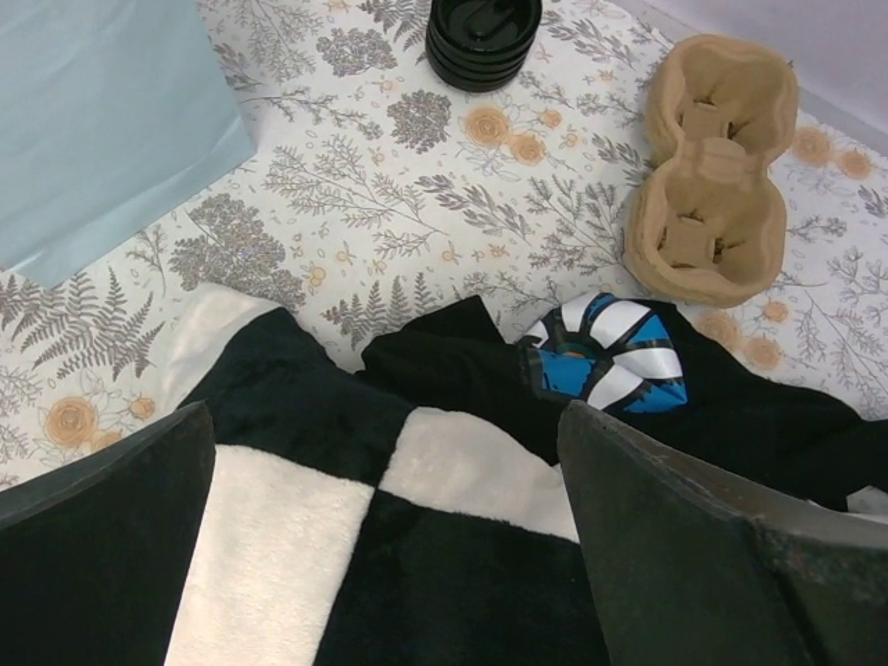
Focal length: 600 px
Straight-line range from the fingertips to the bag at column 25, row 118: 0.306 metres.
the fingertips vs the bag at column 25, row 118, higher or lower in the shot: Lower.
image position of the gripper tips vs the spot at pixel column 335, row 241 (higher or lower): Lower.
